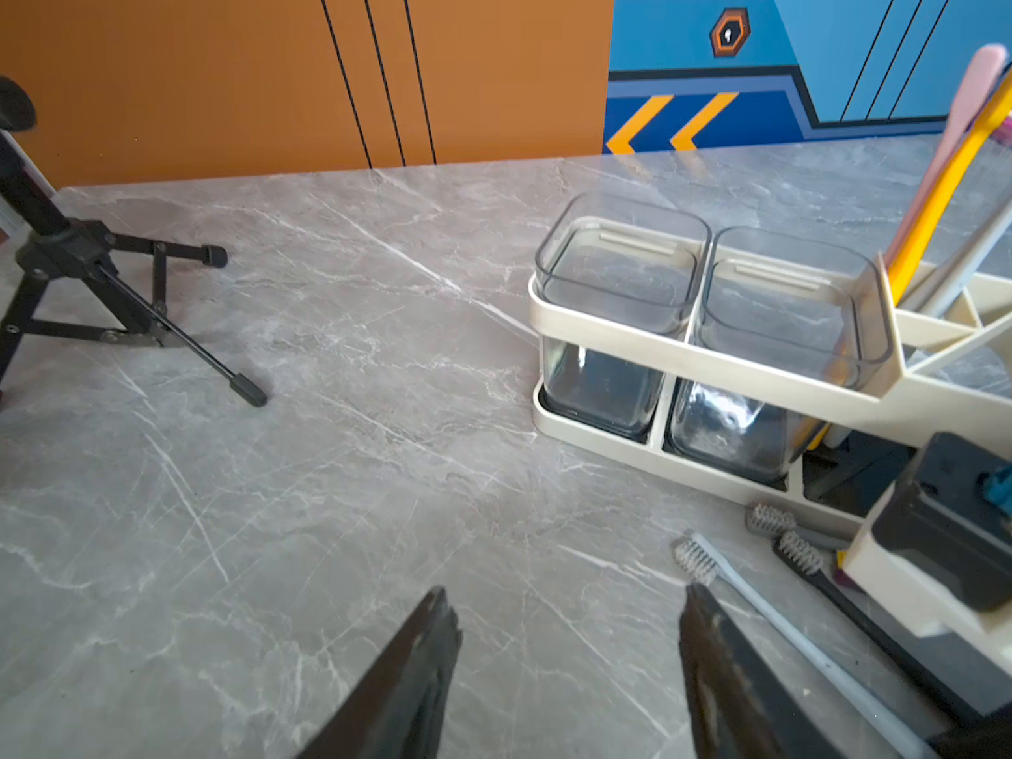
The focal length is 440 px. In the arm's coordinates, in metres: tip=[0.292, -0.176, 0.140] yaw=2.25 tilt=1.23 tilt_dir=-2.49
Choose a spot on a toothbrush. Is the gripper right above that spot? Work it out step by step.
Toothbrush: pixel (697, 556)
Where the gripper would land: (550, 706)
Gap right in the picture ≈ 0.075 m
Gap up in the picture ≈ 0.060 m
Picture right, in the arm's axes = (cos(yaw), sin(yaw)) = (cos(2.25), sin(2.25)) = (-0.628, 0.778)
Picture up, in the arm's axes = (-sin(yaw), cos(yaw)) = (-0.778, -0.628)
Move = gap right × picture right + gap up × picture up = 0.075 × (-0.628, 0.778) + 0.060 × (-0.778, -0.628) = (-0.094, 0.021) m
Target = tip + move = (0.292, -0.176) + (-0.094, 0.021) = (0.198, -0.155) m
Length of the move = √((-0.094)² + 0.021²) = 0.096 m
Lined up (within 0.02 m)? 0.096 ≥ 0.02, so no
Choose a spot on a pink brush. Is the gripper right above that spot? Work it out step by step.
Pink brush: pixel (984, 68)
Where the gripper would land: (550, 706)
Gap right in the picture ≈ 0.152 m
Gap up in the picture ≈ 0.158 m
Picture right, in the arm's axes = (cos(yaw), sin(yaw)) = (cos(2.25), sin(2.25)) = (-0.628, 0.778)
Picture up, in the arm's axes = (-sin(yaw), cos(yaw)) = (-0.778, -0.628)
Move = gap right × picture right + gap up × picture up = 0.152 × (-0.628, 0.778) + 0.158 × (-0.778, -0.628) = (-0.218, 0.019) m
Target = tip + move = (0.292, -0.176) + (-0.218, 0.019) = (0.074, -0.157) m
Length of the move = √((-0.218)² + 0.019²) = 0.219 m
Lined up (within 0.02 m)? 0.219 ≥ 0.02, so no
